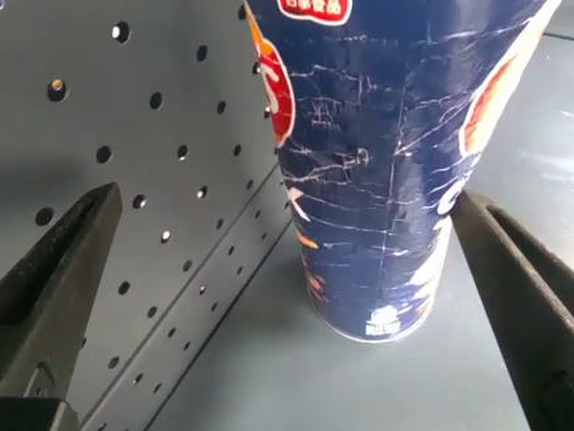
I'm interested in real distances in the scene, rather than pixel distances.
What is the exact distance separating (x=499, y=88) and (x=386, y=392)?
0.535 feet

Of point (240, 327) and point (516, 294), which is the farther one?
point (240, 327)

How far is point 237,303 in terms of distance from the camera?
0.240 metres

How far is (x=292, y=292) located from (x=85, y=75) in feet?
0.546

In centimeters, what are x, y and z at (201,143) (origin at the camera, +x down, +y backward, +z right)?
(-2.8, -16.1, -3.3)

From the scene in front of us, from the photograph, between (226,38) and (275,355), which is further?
(275,355)

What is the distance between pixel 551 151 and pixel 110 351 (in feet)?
0.953

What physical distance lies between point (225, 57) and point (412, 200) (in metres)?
0.086

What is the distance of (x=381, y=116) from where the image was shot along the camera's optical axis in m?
0.094

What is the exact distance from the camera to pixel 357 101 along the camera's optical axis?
3.65 inches

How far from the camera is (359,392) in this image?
0.210 metres

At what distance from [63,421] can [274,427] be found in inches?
6.46

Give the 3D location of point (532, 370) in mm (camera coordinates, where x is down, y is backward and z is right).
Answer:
(32, -90, 51)

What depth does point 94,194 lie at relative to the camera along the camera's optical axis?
0.109m

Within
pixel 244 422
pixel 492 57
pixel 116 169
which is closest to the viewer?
pixel 492 57

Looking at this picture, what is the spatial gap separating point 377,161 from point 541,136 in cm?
24.4

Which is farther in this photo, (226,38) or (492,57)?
(226,38)

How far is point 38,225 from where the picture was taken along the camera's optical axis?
11.2 centimetres

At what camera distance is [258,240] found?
236mm

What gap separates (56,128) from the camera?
0.106m

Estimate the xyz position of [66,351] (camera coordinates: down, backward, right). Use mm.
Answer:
(29, -85, -47)

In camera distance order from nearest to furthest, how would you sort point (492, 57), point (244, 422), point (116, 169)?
1. point (492, 57)
2. point (116, 169)
3. point (244, 422)

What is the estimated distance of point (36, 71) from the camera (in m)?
0.097
